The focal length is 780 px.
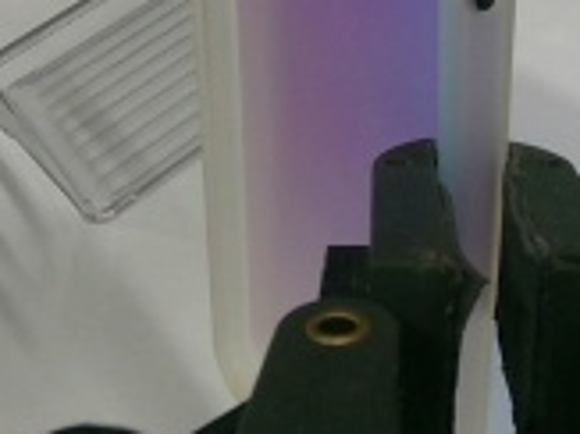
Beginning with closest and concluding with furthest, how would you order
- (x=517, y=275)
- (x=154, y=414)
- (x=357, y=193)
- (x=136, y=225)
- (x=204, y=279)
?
(x=517, y=275) → (x=357, y=193) → (x=154, y=414) → (x=204, y=279) → (x=136, y=225)

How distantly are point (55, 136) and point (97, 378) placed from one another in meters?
0.105

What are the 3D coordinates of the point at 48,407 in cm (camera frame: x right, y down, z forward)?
(-6.6, 5.3, 23.3)

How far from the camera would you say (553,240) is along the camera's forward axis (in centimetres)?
7.7

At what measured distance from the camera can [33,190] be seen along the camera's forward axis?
0.287 meters

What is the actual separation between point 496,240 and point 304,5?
0.052 meters

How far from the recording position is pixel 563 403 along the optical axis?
76mm

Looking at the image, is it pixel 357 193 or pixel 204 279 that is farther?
pixel 204 279

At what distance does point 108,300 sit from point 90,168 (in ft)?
0.186

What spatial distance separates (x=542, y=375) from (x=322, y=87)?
68 millimetres

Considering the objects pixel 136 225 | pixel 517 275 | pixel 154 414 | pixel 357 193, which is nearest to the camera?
pixel 517 275

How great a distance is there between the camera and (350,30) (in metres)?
0.118

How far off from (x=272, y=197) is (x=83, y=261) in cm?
12.6

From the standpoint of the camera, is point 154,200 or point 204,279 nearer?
point 204,279

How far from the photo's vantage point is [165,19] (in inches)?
12.75

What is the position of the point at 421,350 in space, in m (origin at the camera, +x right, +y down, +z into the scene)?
(0.013, 0.013, 0.077)

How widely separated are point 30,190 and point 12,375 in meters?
0.072

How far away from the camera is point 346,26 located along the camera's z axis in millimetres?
118

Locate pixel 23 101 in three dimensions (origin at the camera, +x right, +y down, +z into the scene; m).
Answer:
(-0.103, -0.046, 0.317)

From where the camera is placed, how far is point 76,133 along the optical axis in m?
0.297

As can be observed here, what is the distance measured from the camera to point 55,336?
0.247 metres

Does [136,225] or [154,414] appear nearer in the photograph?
[154,414]

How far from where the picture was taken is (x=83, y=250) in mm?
263
